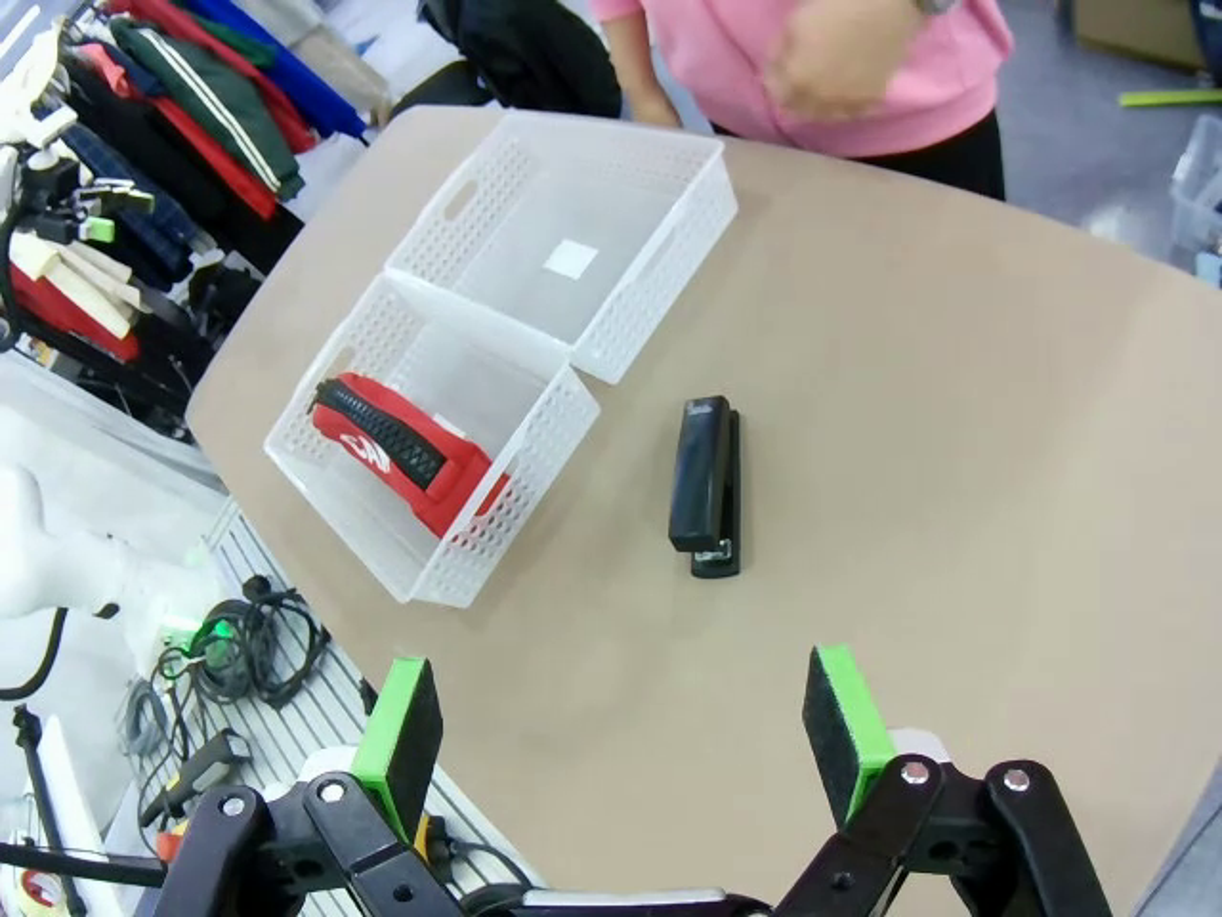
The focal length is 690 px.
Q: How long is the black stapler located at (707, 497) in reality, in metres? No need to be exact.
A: 0.12
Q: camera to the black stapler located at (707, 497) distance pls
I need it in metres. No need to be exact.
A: 0.42
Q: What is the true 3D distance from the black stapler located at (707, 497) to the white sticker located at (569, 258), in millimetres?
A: 321
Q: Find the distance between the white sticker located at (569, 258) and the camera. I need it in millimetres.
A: 633
